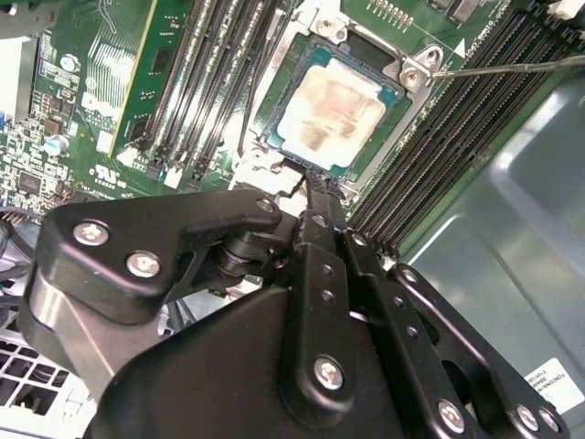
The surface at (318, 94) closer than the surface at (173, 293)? Nope.
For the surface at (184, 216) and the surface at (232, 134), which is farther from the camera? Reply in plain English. The surface at (232, 134) is further away.
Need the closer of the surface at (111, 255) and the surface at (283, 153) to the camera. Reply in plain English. The surface at (111, 255) is in front.
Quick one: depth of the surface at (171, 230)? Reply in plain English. 3.2 in from the camera.
